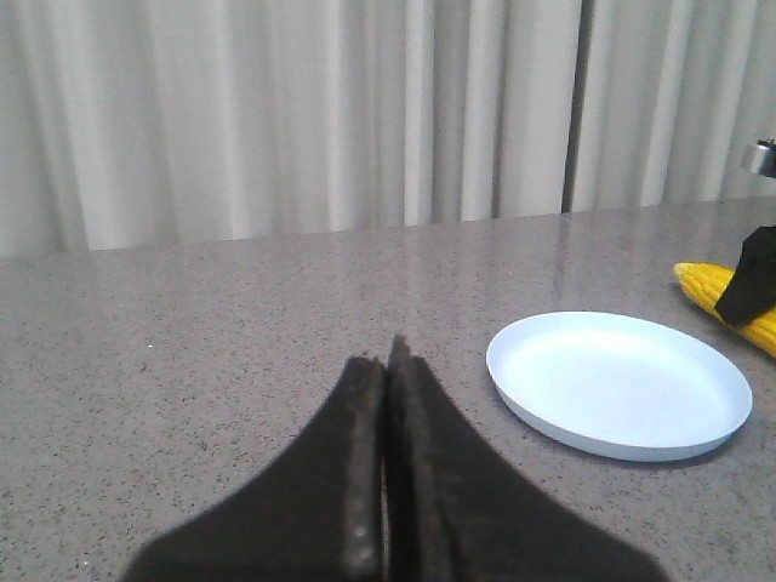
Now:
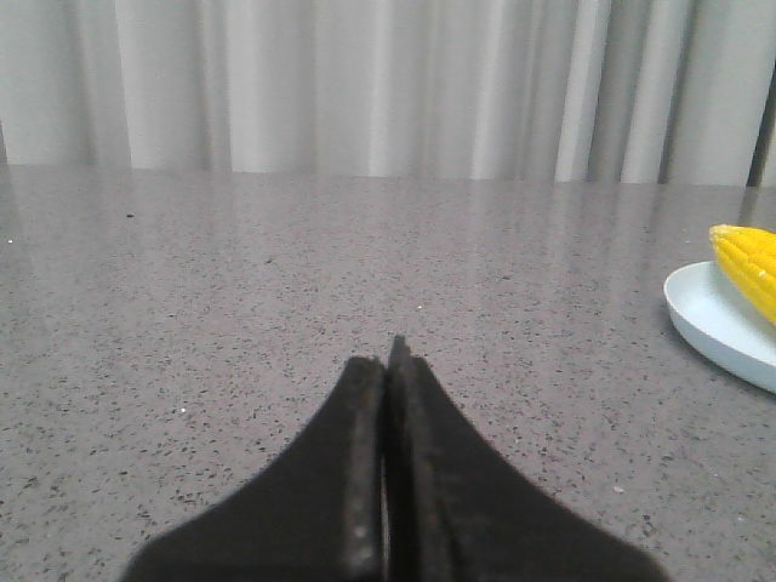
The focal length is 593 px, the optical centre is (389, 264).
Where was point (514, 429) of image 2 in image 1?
hidden
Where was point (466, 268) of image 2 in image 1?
[329, 348]
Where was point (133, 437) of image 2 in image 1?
out of view
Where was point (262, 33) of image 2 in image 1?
[105, 117]
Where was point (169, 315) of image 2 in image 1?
[53, 456]
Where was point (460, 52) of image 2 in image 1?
[304, 120]
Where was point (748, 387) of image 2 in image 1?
[548, 440]
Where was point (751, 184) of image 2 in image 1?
[565, 210]
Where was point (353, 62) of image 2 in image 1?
[202, 136]
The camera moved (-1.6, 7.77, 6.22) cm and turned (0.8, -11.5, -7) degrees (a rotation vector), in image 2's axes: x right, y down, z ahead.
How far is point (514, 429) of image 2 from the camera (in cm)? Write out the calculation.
Match in image 1: hidden, so can't triangulate
Estimated depth ≈ 26.9 cm
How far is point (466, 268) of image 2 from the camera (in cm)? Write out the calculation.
Match in image 1: (329, 348)
Lens distortion: small
With the camera's turn undone = (329, 348) rotated by (-0.8, 11.5, 7) degrees = (438, 356)
Parallax in y = 356 - 268 = 88 px
Pixels from centre = 356 - 264 = 92 px
Depth = (focal length × move down - pixels from centre × move ahead) / parallax = (593 × 7.77 - 92 × 6.22) / 88 = (4607.61 - 572.24) / 88 = 4035.37 / 88 = 45.9 cm
